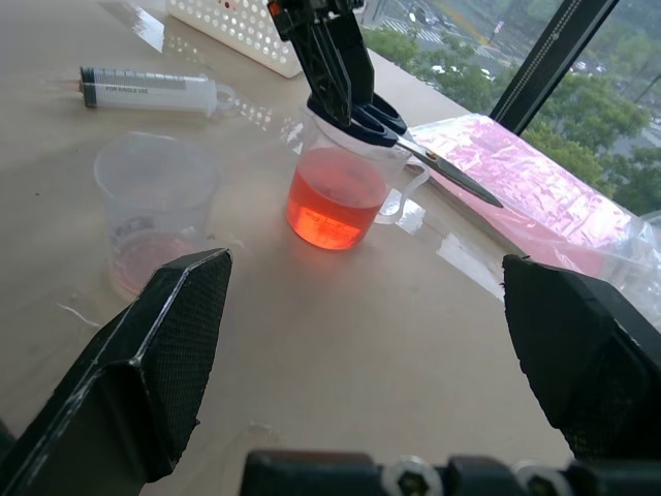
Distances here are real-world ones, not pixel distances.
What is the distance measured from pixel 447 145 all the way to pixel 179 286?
0.510 meters

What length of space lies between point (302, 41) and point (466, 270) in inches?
9.92

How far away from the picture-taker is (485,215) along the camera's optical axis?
0.457 metres

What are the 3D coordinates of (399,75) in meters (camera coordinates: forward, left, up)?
(0.703, -0.130, 0.298)

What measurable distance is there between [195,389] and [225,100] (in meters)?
0.447

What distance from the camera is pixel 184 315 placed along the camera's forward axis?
0.241 ft

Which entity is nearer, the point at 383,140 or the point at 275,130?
the point at 383,140

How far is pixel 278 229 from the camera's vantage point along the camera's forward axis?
35.3cm

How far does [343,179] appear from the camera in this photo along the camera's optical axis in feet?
1.016

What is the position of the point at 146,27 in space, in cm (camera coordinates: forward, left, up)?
(53.7, 23.7, 29.4)

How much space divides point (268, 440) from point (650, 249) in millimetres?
461

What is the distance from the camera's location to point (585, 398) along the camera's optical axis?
69mm

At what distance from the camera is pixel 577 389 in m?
0.070

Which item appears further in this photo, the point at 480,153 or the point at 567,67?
the point at 567,67

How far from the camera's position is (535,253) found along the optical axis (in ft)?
1.413

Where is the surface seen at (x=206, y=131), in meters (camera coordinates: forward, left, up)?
(0.415, 0.121, 0.118)

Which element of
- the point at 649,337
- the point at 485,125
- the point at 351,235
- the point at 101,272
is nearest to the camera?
the point at 649,337

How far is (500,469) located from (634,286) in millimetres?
465

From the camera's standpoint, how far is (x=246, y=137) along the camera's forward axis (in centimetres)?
42.9

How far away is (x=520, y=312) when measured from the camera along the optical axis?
0.091 meters

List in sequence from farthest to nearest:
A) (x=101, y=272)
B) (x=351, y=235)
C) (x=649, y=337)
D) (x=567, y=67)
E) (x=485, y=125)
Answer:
(x=567, y=67)
(x=485, y=125)
(x=351, y=235)
(x=101, y=272)
(x=649, y=337)

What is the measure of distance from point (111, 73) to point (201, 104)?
0.083 metres
